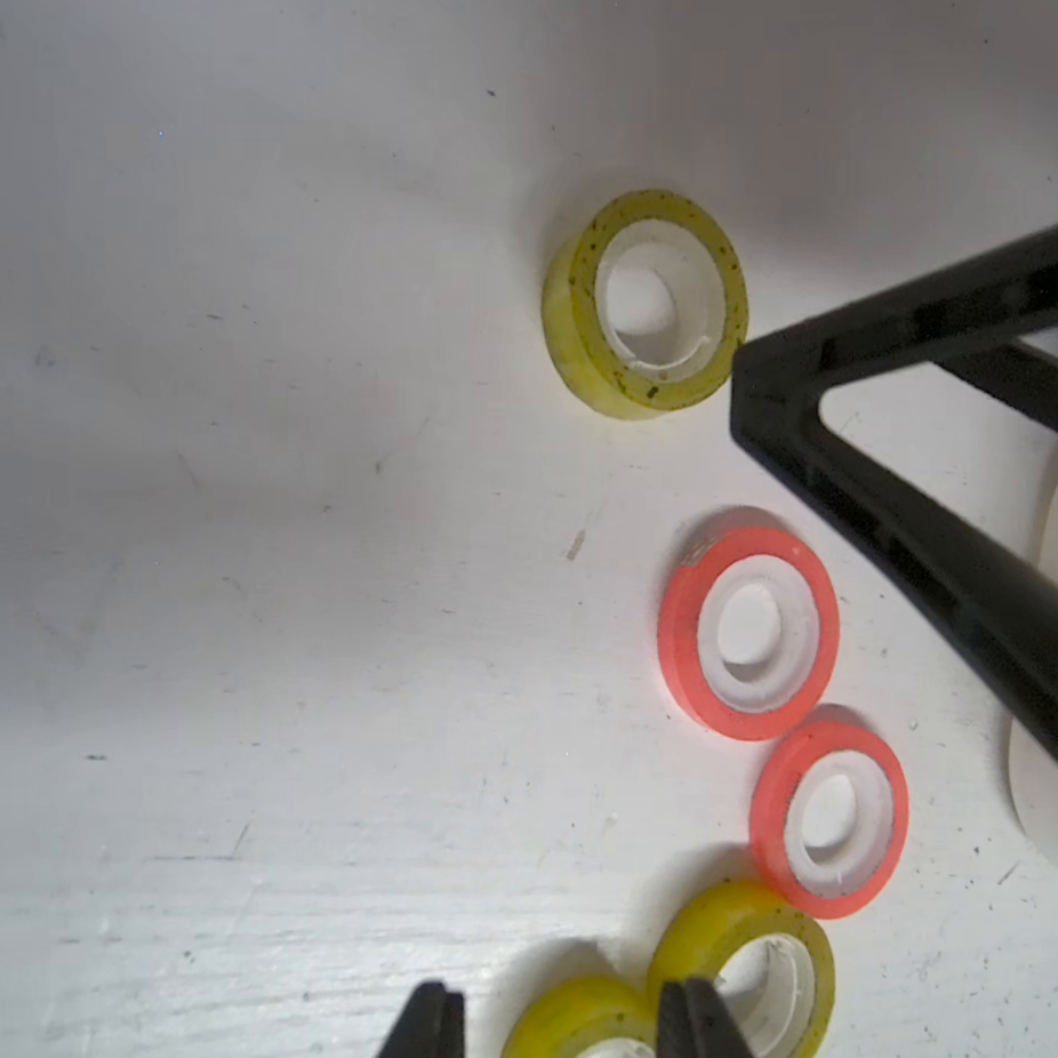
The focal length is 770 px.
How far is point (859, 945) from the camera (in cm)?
23.2
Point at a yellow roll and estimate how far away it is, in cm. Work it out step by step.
Location: (636, 377)
Endpoints: (546, 329), (741, 278)
Size in pixels = √((741 − 546)² + (329 − 278)²) = 202 px
Real size ≈ 5.0 cm
Distance from the camera = focal length × real size / size in pixels = 770 × 5.0 / 202 = 19.1 cm
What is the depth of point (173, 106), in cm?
15.4
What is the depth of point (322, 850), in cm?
17.0
